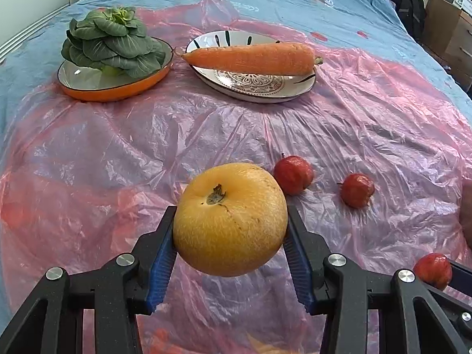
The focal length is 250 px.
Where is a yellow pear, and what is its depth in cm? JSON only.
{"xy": [230, 225], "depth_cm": 8.8}
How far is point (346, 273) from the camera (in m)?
0.068
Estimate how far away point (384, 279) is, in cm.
6.5
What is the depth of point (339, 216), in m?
0.201
